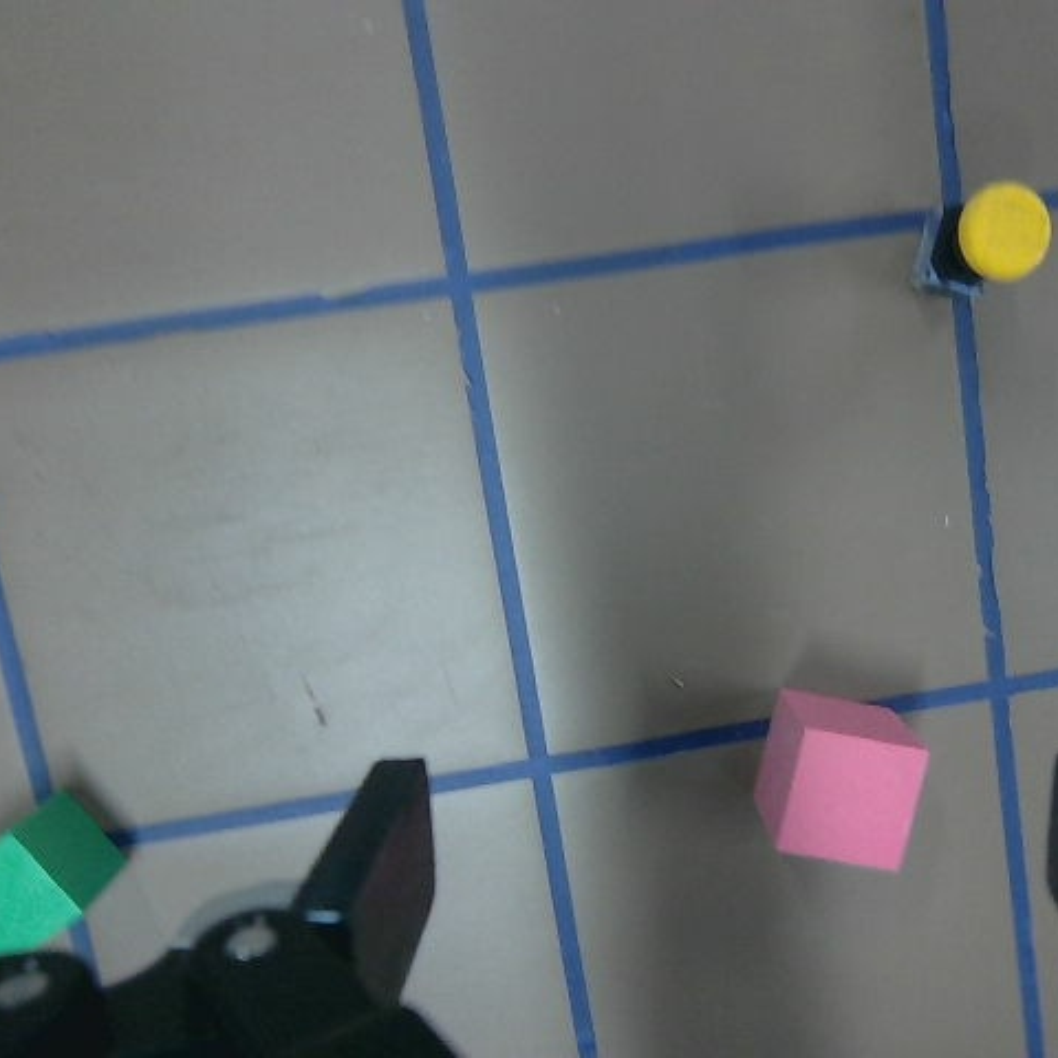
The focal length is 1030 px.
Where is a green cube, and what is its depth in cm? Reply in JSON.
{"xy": [27, 887], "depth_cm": 44.7}
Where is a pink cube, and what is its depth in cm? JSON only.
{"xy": [847, 765], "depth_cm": 46.0}
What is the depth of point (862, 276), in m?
0.49
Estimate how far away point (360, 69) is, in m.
0.46
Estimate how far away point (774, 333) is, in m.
0.49
